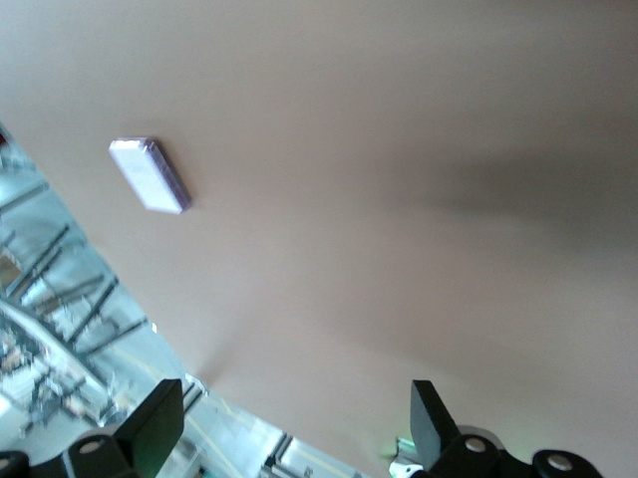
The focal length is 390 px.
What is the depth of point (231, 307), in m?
0.584
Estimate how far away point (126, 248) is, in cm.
65.0
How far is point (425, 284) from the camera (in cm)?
34.3
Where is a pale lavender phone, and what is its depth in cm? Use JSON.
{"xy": [148, 174], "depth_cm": 42.1}
